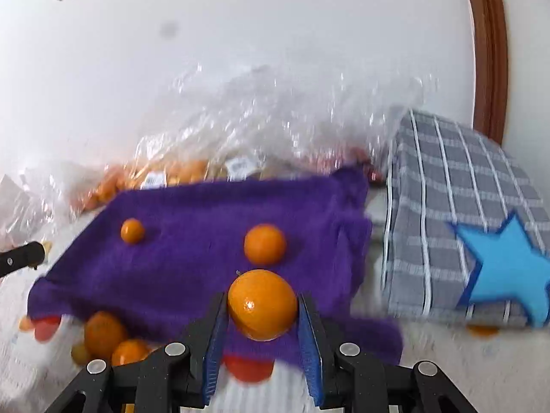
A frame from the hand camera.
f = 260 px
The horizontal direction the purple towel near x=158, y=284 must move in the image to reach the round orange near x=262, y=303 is right.
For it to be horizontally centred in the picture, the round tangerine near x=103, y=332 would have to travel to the right.
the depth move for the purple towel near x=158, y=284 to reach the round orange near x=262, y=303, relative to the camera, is closer
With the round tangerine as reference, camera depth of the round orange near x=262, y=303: closer.
